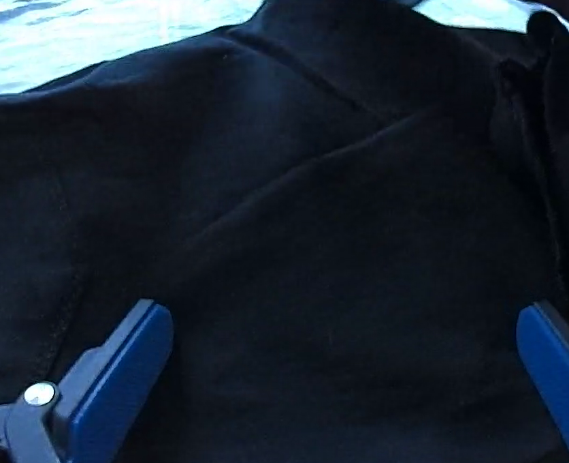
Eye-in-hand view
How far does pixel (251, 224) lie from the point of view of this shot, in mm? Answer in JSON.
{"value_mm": 125}
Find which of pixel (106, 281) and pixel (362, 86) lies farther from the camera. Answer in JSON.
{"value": "pixel (362, 86)"}
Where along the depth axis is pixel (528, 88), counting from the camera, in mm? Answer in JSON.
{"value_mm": 127}
